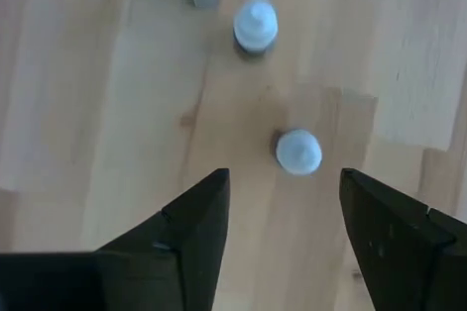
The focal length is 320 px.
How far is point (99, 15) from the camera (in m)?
0.15
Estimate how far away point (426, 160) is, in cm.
16.8
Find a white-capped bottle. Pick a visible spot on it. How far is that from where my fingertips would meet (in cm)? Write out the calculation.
Where the fingertips would meet: at (293, 187), depth ~ 10.9 cm
White-capped bottle: at (255, 19), depth ~ 11.8 cm
Ahead = object depth - fingertip depth = 11.8 - 10.9 = 0.9 cm
Right of the fingertips ~ -1.3 cm
Down from the fingertips ~ -6.0 cm
Distance = sqrt(ahead**2 + right**2 + down**2) = sqrt(0.9**2 + (-1.3)**2 + (-6.0)**2) = 6.2 cm
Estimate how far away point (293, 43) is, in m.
0.16
